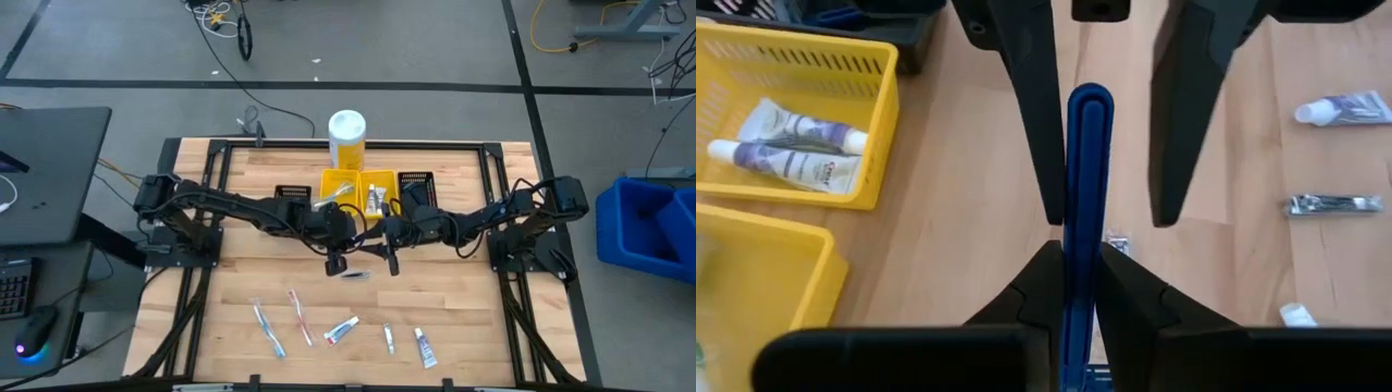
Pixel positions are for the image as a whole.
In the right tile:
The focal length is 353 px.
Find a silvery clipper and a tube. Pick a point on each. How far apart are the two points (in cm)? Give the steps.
Silvery clipper: pixel (1334, 203), depth ≈ 27.3 cm
Tube: pixel (1342, 110), depth ≈ 29.4 cm
Gap across the image ≈ 8.4 cm
Depth gap = 29.4 - 27.3 = 2.1 cm
Distance = sqrt(gap across the image^2 + depth gap^2) = sqrt(8.4^2 + 2.1^2) = 8.7 cm
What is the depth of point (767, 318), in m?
0.22
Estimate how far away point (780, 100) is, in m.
0.27
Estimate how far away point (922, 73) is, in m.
0.30
